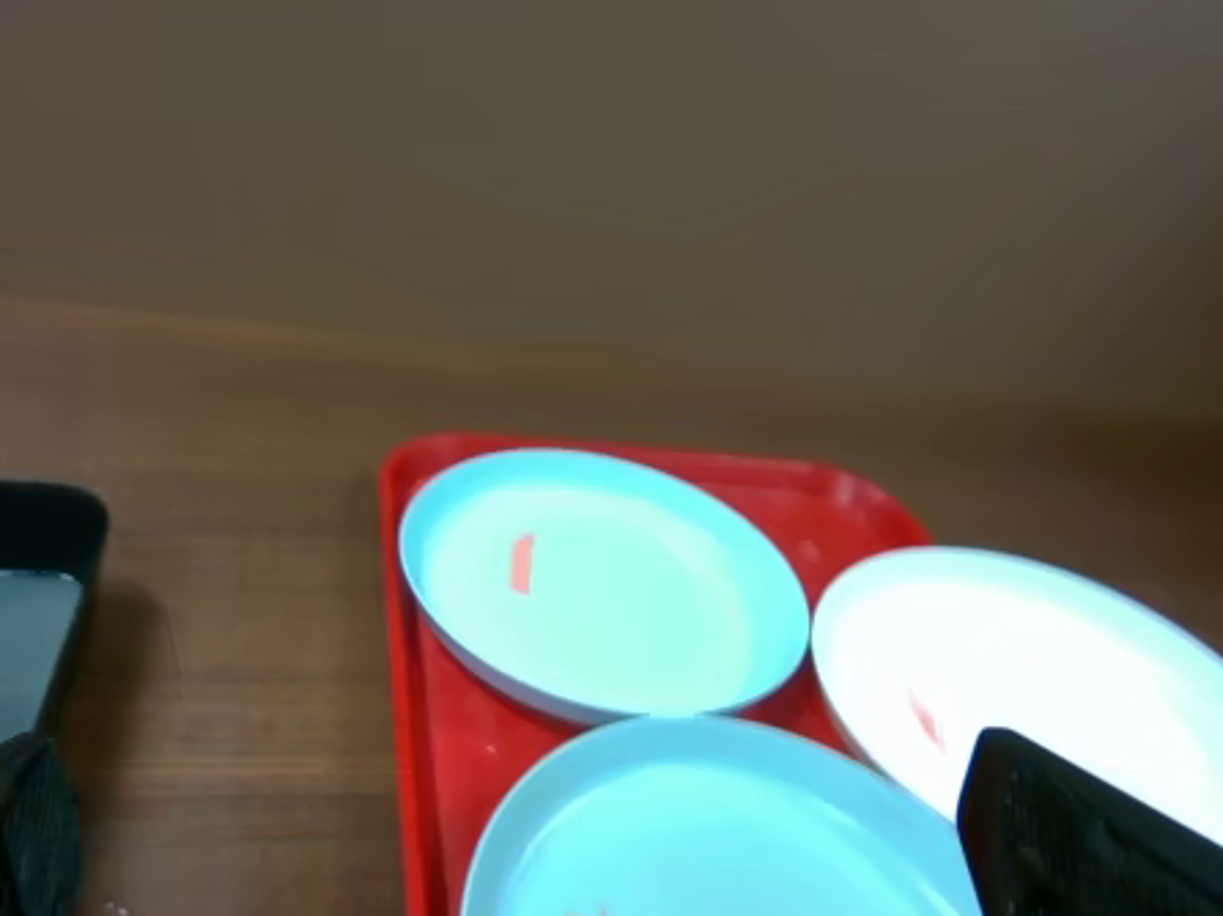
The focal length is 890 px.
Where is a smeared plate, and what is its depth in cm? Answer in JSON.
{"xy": [612, 599], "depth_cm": 40.8}
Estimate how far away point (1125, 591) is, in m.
0.509
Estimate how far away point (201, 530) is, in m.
0.402
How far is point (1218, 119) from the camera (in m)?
0.626
